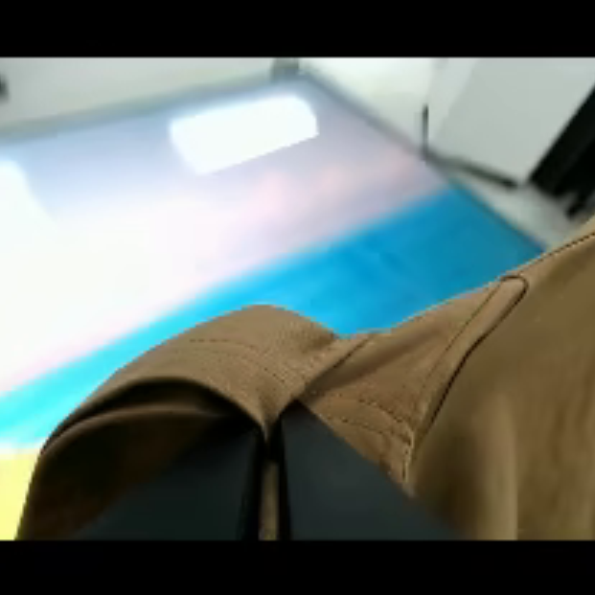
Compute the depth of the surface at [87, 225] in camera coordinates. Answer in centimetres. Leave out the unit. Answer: 86.4
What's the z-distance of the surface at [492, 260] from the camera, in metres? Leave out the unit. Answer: 1.084
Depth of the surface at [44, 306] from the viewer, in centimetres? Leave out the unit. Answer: 76.6
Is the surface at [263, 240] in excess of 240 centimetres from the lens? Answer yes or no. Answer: No.
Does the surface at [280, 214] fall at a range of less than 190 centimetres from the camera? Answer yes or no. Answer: Yes.
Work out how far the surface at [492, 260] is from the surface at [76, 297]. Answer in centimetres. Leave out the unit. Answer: 63.4
